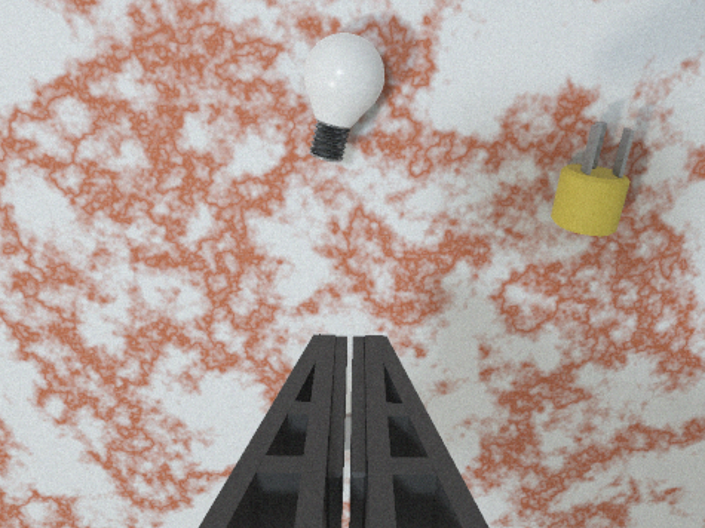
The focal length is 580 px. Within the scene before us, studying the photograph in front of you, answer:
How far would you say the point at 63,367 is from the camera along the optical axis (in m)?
0.278

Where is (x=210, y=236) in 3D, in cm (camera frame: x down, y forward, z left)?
(-1.2, 25.2, 6.1)

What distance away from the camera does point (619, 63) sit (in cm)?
22.3

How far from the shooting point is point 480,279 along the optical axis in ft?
0.854

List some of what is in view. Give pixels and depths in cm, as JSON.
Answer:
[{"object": "bulb", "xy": [340, 89], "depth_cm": 19.9}, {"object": "plug", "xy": [592, 190], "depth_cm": 21.7}]

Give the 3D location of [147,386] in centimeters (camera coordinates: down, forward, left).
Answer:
(5.8, 28.3, 9.8)

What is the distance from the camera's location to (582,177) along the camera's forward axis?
219 mm

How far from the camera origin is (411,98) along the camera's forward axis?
22.9 centimetres

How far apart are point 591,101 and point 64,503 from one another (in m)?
0.322

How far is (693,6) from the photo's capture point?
0.704 ft

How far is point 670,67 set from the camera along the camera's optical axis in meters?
0.224

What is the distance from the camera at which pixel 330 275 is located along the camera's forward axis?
259 mm

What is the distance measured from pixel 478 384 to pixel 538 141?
0.120m
